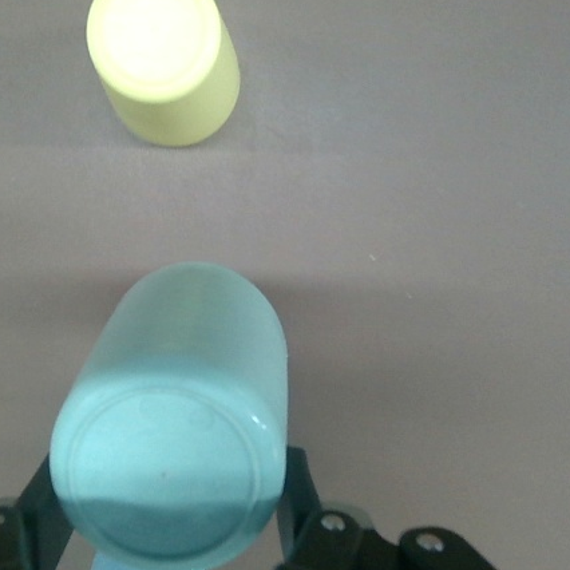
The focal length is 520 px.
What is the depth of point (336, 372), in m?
0.318
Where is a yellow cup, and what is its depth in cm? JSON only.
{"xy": [163, 55], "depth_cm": 21.4}
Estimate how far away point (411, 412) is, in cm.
32.0
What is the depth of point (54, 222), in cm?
30.8
